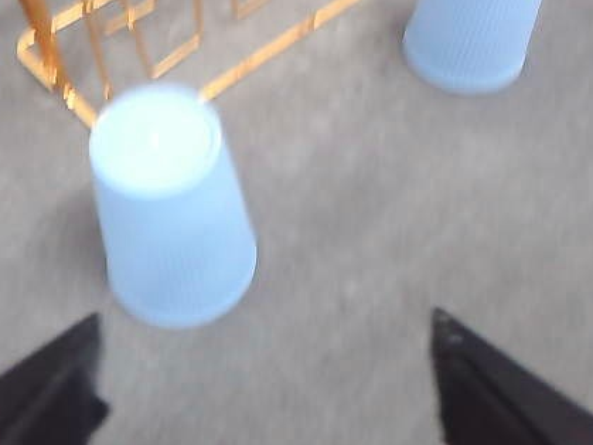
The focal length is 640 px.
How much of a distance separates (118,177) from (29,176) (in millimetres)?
159

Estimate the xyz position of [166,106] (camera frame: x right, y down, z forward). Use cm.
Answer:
(-5.8, -5.1, 27.9)

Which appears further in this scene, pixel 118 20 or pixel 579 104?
pixel 118 20

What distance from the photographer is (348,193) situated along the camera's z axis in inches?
15.49

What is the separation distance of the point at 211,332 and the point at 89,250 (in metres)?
0.09

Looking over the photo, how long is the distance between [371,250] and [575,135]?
160 millimetres

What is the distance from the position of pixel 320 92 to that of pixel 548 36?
173mm

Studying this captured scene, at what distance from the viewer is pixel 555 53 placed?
0.45 meters

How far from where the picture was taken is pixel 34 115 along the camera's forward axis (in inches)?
16.35

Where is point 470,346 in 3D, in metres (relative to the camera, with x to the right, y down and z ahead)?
(0.029, 0.021, 0.111)

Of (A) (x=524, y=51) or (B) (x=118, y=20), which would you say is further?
(B) (x=118, y=20)

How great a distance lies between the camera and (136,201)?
0.874 ft

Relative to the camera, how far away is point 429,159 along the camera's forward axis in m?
0.41

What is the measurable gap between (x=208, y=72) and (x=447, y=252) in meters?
0.20

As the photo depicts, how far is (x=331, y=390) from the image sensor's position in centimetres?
33.3

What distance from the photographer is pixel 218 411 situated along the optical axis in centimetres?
32.6

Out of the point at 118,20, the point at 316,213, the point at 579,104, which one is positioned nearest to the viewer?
the point at 316,213

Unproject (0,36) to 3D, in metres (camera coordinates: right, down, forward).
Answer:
(-0.214, -0.135, 0.451)

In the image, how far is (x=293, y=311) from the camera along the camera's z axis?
354 mm

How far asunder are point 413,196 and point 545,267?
0.08m

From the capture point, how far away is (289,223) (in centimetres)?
38.2

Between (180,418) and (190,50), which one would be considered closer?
(180,418)

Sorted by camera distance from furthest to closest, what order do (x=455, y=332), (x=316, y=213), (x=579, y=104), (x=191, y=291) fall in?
(x=579, y=104) > (x=316, y=213) > (x=191, y=291) > (x=455, y=332)
